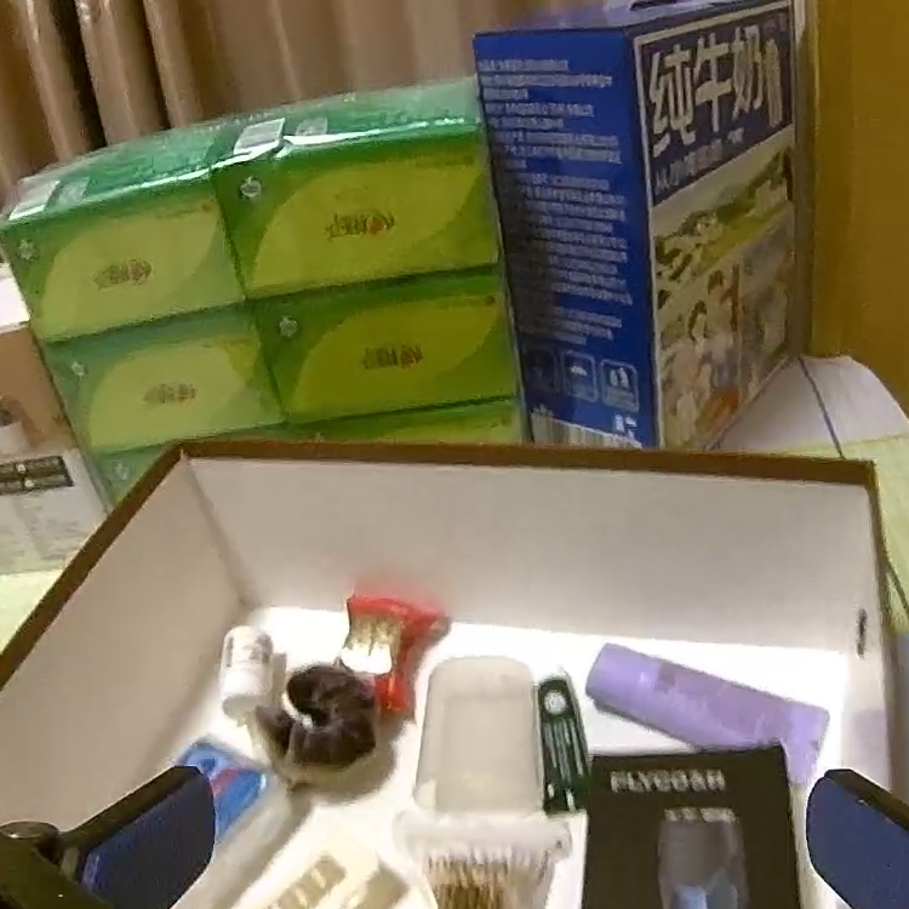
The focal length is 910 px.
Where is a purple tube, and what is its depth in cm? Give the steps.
Location: (703, 705)
Edge pixels: (592, 665), (821, 750)
Span in pixels = sqrt((821 - 592)^2 + (750 - 665)^2) = 244 px
Real span: about 11.1 cm
Depth = focal length * real span / span in pixels = 910 * 11.1 / 244 = 41.4 cm
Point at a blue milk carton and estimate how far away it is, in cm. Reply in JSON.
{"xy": [642, 218], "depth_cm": 41.2}
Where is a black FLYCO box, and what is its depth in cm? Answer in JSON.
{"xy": [691, 879], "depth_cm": 30.0}
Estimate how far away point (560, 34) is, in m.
0.368
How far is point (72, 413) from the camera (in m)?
0.484
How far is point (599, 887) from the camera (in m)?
0.304
